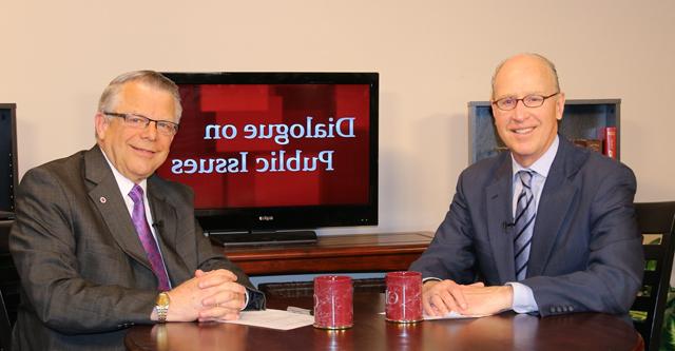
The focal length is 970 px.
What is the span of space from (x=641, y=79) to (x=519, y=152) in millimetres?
2615

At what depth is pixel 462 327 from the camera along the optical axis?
232 centimetres

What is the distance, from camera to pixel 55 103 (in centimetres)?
442

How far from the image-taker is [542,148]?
9.57 ft

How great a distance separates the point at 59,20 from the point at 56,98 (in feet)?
1.16

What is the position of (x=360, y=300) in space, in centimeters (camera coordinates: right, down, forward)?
(6, 35, 274)

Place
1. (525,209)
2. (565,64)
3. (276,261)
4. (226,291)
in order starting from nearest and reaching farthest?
(226,291) < (525,209) < (276,261) < (565,64)

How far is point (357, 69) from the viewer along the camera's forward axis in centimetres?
480

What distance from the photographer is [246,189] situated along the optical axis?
14.8 feet

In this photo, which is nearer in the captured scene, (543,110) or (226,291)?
(226,291)

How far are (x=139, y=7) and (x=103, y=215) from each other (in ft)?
6.70

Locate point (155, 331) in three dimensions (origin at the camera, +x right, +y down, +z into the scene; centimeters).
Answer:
(-43, 37, 230)

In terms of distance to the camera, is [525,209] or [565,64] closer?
[525,209]

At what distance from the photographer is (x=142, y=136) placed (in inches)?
110

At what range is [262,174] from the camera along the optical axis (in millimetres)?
4527

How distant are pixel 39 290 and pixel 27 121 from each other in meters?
2.13

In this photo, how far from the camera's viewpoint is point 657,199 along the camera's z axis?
17.3ft

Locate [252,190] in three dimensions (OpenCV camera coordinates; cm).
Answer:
(-39, 7, 453)

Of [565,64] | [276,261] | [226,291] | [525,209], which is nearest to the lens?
[226,291]

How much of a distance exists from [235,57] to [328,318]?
100.0 inches

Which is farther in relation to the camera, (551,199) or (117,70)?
(117,70)

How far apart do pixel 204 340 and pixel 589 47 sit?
3549 millimetres

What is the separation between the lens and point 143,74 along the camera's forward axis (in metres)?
2.80
